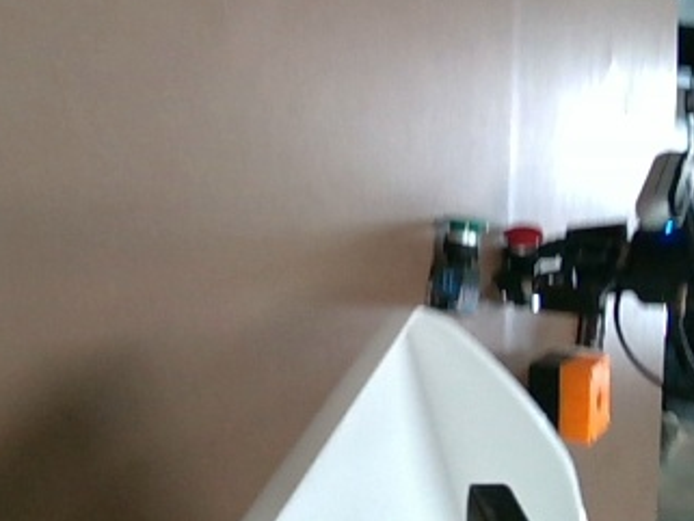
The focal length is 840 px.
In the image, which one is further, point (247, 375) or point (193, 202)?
point (247, 375)

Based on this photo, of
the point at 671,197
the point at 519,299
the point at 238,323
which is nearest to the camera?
the point at 238,323

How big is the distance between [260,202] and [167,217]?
0.079 meters

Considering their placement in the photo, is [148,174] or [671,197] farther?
[671,197]

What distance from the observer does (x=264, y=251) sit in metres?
0.499

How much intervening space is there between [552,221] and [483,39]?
10.81 inches

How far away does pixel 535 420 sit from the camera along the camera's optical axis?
0.447 m

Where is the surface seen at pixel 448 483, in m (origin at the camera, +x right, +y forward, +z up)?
(0.047, 0.412, -0.105)

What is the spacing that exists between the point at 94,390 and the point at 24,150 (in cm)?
12.0

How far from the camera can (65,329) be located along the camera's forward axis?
0.375 metres

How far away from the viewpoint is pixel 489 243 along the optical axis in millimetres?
806

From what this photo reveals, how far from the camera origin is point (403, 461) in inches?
14.94

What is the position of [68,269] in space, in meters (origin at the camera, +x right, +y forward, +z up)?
(-0.127, 0.372, -0.004)

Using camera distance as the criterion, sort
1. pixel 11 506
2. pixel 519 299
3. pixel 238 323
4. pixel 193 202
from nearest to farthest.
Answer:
pixel 11 506
pixel 193 202
pixel 238 323
pixel 519 299

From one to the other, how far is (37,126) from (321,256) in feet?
0.784

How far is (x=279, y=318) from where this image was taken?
0.518 m

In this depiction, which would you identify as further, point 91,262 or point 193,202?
point 193,202

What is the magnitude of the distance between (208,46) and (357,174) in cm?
17.6

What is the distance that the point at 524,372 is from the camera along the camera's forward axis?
2.997 feet

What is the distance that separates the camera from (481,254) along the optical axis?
791mm

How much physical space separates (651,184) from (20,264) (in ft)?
1.782

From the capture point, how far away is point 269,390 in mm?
514

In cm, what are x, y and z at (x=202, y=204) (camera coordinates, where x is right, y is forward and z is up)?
(-7.9, 44.7, 3.1)
